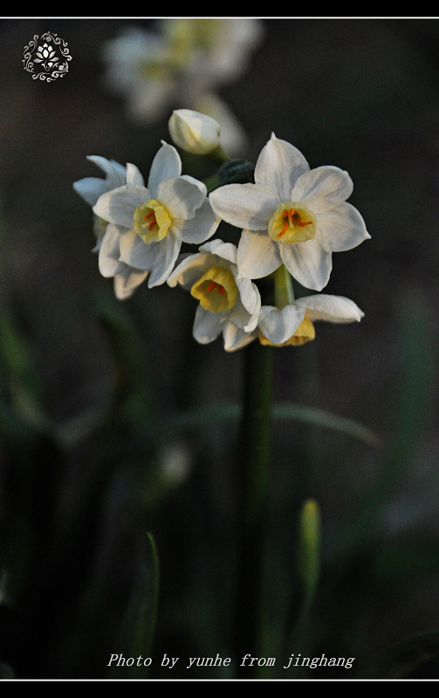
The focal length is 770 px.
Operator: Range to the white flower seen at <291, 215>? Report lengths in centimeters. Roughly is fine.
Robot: 18 centimeters.
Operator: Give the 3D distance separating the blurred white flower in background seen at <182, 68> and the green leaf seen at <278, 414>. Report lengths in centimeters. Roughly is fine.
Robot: 17 centimeters.
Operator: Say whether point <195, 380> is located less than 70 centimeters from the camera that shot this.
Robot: Yes.
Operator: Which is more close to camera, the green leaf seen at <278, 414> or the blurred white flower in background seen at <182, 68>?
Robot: The green leaf.
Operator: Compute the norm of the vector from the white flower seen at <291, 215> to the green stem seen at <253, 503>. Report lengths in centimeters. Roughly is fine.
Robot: 8 centimeters.
